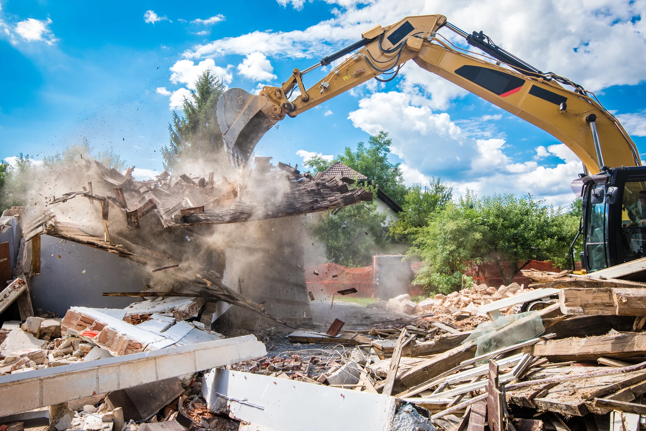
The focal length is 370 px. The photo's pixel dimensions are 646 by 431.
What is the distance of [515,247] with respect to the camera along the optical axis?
15.4m

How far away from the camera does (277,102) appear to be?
7.86 metres

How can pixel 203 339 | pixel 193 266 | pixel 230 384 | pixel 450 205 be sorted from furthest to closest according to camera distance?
pixel 450 205
pixel 193 266
pixel 203 339
pixel 230 384

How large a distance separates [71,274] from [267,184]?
4392 mm

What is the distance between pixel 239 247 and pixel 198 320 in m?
2.00

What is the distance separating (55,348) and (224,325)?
10.6 feet

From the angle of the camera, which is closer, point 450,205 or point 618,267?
point 618,267

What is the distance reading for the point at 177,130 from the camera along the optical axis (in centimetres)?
2844

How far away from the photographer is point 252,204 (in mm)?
7331

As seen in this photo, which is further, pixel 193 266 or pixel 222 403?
pixel 193 266

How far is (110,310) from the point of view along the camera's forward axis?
20.6 feet

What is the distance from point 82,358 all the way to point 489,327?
227 inches

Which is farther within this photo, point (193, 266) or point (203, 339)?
point (193, 266)

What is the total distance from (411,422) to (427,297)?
15.4 meters

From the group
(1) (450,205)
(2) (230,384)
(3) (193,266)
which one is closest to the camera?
(2) (230,384)

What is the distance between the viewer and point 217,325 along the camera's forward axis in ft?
26.6

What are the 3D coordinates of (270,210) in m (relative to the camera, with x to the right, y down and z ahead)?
(-1.10, -0.10, 7.74)

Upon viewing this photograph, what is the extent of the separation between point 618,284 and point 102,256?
28.9 ft

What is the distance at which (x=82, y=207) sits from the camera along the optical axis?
7.11m

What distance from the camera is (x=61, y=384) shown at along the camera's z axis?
10.5 ft

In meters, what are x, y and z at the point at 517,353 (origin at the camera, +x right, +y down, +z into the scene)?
(2.41, 1.71, 4.59)

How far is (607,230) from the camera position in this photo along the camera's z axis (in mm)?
5448

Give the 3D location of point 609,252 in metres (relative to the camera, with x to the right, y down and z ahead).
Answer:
(4.22, 0.54, 5.43)
